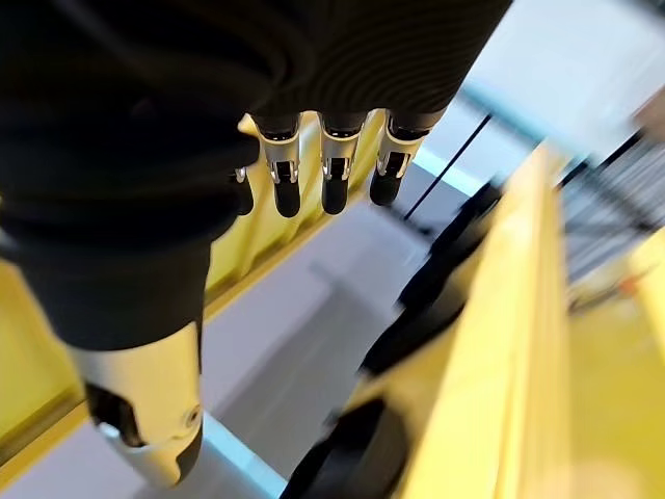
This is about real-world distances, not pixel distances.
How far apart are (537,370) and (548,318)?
0.177ft

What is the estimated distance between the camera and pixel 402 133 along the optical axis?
143mm

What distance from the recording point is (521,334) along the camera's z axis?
184mm

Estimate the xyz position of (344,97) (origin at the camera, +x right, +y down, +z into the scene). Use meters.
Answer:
(0.007, -0.041, 0.080)

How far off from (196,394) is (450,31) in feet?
0.326

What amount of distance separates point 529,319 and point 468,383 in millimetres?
56

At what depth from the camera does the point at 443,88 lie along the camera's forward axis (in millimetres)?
81

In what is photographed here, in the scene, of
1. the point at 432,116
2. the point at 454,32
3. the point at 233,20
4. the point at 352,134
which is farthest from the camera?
the point at 352,134

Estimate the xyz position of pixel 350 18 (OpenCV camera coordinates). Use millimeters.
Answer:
(6, -46, 61)

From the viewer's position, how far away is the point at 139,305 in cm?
6.1

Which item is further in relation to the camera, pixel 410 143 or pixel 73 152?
pixel 410 143

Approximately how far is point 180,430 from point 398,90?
0.100 meters

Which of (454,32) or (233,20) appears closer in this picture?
(233,20)

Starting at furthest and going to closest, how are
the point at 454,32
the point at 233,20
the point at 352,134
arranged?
the point at 352,134 → the point at 454,32 → the point at 233,20

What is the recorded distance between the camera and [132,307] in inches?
2.39

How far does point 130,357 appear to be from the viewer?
0.067 m

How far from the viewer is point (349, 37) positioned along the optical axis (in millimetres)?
64

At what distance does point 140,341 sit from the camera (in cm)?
6.6

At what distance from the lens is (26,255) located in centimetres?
5.0

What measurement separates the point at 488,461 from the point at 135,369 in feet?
0.474

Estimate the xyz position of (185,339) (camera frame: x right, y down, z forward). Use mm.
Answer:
(-29, 16, 71)

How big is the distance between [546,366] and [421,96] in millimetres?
175

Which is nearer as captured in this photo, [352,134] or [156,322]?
[156,322]
